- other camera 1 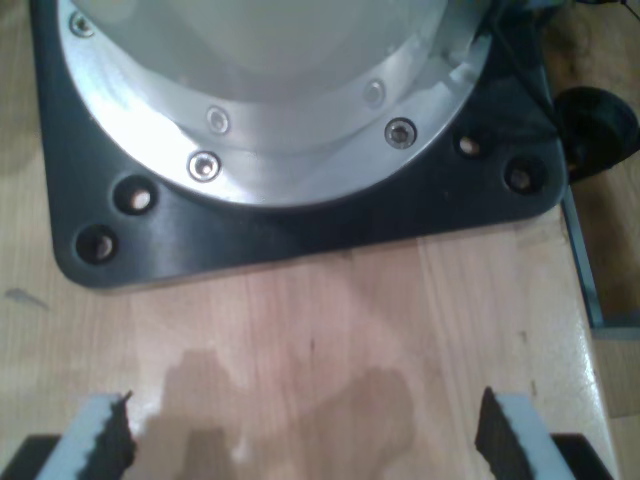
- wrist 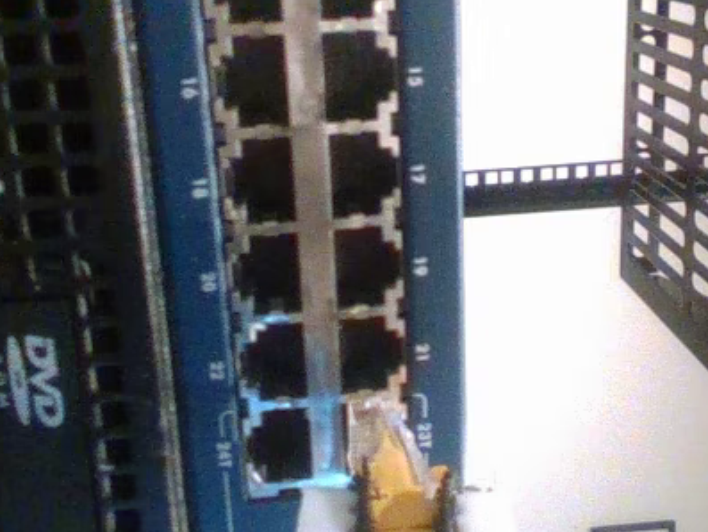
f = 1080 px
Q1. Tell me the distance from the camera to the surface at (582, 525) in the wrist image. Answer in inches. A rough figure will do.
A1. 109 inches.

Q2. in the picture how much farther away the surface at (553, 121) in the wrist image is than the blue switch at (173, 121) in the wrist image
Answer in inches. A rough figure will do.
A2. 61 inches.

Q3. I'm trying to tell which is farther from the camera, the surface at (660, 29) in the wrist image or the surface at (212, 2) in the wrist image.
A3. The surface at (660, 29) in the wrist image.

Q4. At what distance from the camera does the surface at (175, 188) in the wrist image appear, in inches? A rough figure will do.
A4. 6 inches.

